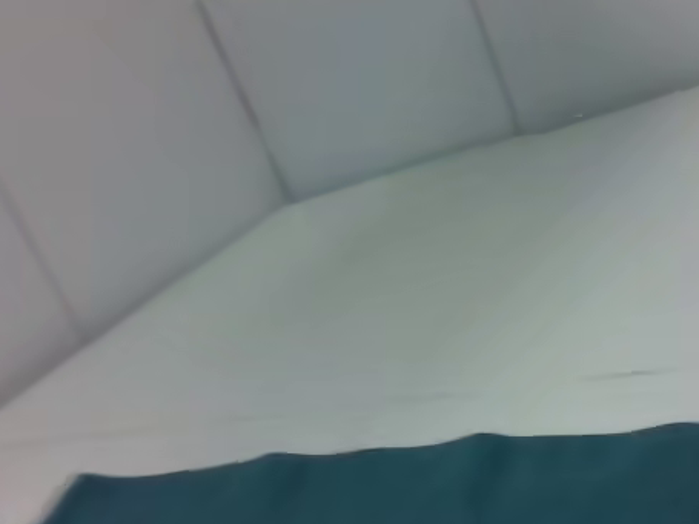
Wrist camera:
1. Would the surface at 180,168 be more than 60 centimetres from the camera in this shot? Reply YES or NO.
YES
2. Please compare the surface at 80,443 and the surface at 685,49 and say which is nearer to the camera.
The surface at 80,443
3. What's the distance between the surface at 685,49 and the surface at 80,443?
71 centimetres
4. How far away does the surface at 672,480 sit from the point where this was shot?
38 centimetres
5. what is distance of the surface at 65,237 to the camera
110 centimetres
6. Going by depth from the camera, is the surface at 401,514 the nearer one relative to the surface at 377,281? Reply YES or NO.
YES
